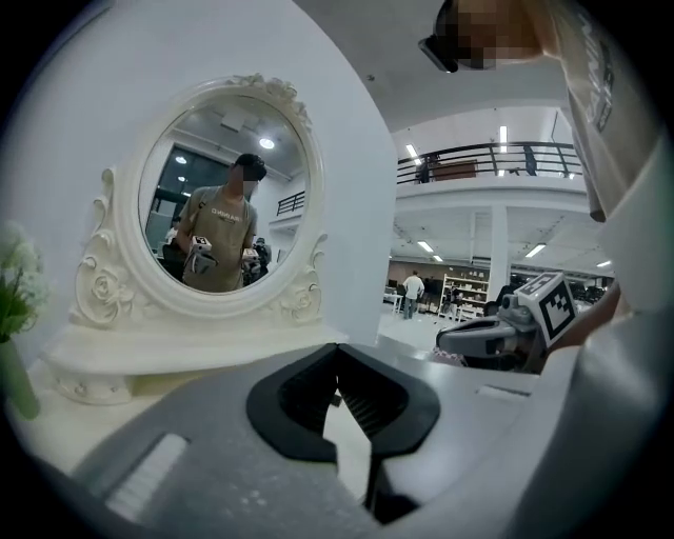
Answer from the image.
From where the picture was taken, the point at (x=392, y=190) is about 0.99 metres away.
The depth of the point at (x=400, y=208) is 3.24 metres.
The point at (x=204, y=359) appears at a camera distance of 0.23 metres.
